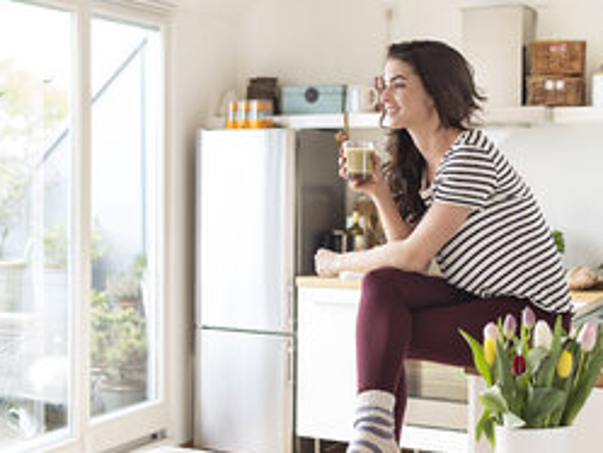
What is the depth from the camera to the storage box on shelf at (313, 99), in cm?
512.9
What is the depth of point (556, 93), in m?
4.594
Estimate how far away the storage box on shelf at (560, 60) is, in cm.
459.8
